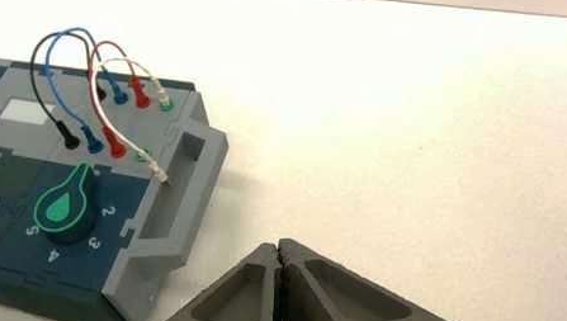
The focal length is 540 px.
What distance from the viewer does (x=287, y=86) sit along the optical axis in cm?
60.0

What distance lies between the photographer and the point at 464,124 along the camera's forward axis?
0.551m

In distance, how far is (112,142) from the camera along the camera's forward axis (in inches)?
17.42

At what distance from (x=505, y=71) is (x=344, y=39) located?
17.7 centimetres

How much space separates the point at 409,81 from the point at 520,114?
11.4 centimetres

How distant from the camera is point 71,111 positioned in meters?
0.469

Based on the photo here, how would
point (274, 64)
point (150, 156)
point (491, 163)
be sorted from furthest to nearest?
1. point (274, 64)
2. point (491, 163)
3. point (150, 156)

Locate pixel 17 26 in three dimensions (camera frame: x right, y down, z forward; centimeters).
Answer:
(-35.8, -18.1, 70.0)

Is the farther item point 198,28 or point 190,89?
point 198,28

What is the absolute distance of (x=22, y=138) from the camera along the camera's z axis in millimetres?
465

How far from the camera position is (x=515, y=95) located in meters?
0.568

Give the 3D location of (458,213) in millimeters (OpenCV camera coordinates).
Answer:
(155, 48, 493)

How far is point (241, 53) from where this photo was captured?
63.5cm

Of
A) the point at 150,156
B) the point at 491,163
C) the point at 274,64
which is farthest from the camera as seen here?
the point at 274,64

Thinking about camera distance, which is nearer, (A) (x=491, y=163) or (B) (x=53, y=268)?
(B) (x=53, y=268)

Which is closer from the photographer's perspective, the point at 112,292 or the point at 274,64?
the point at 112,292

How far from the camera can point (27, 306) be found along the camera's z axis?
428mm

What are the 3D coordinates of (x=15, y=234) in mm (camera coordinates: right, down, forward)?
(-211, 58, 407)

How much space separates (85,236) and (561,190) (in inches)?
16.21

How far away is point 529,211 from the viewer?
0.490 m

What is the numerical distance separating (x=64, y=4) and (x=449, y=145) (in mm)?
534

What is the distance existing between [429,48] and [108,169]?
37.9cm

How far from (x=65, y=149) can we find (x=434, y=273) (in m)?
0.332
